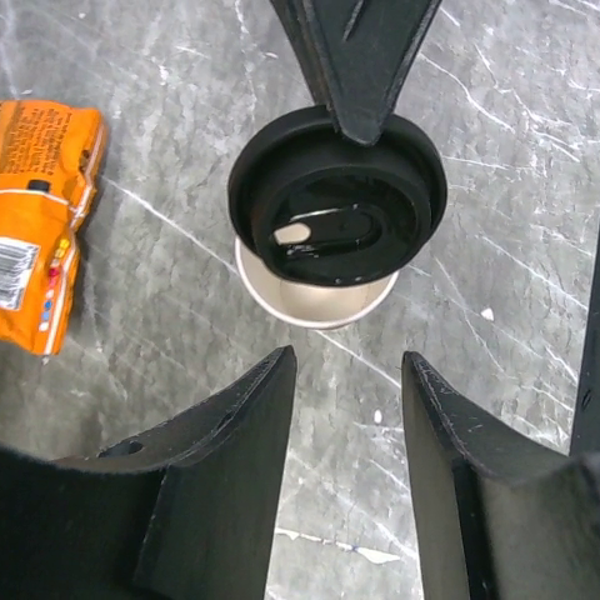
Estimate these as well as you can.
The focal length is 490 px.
Operator: The tan paper cup sits on which side of the fingers, left or right?
Robot: Should be left.
Operator: Which direction and how far sideways to align the fingertips with the orange snack bag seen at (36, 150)?
Robot: Close to 0.202 m left.
